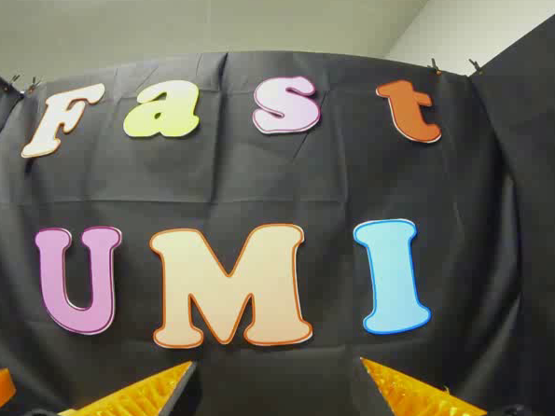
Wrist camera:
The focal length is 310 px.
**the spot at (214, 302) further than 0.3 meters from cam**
yep

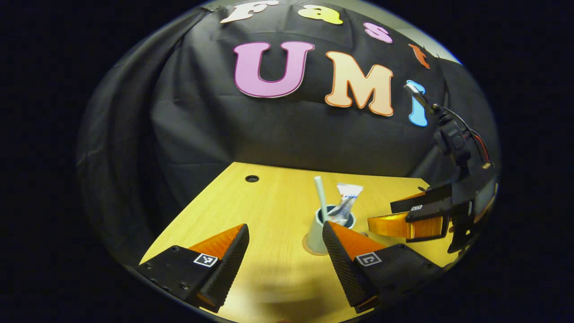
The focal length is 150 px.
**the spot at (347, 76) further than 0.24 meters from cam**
yep

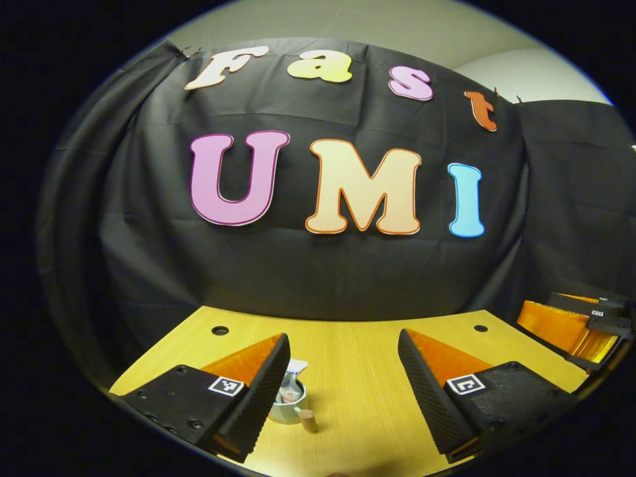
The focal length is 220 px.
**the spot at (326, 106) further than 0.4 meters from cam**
yep

